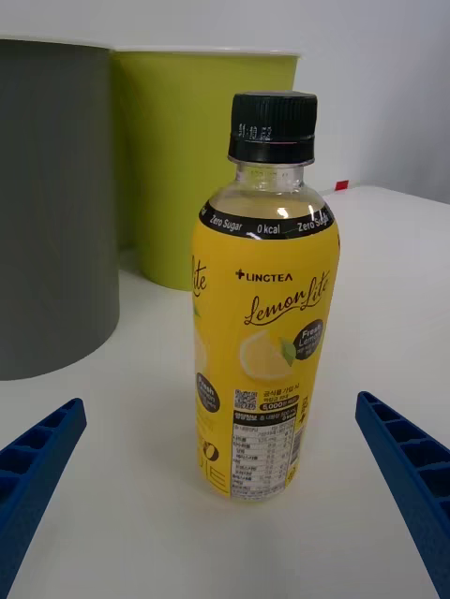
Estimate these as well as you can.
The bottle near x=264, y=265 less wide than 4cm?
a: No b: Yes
a: No
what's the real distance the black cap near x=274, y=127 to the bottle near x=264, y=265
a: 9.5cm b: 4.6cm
b: 4.6cm
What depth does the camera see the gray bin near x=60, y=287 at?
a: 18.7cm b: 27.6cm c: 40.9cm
b: 27.6cm
